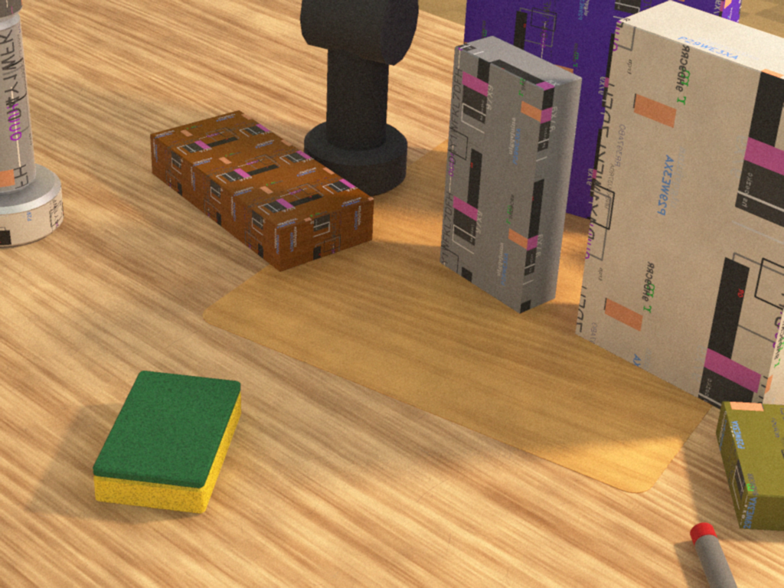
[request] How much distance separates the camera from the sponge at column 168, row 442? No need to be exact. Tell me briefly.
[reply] Looks like 0.84 m.
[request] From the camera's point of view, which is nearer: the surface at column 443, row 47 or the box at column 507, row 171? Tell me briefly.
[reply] I'd say the box at column 507, row 171.
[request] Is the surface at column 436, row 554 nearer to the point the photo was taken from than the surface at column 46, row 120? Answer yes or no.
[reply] Yes.
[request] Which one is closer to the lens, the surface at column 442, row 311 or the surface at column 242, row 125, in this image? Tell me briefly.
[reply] The surface at column 442, row 311 sits closer.
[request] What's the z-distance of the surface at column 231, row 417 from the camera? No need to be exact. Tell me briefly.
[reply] Approximately 0.87 m.
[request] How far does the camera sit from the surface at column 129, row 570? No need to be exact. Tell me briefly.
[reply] About 0.78 m from the camera.
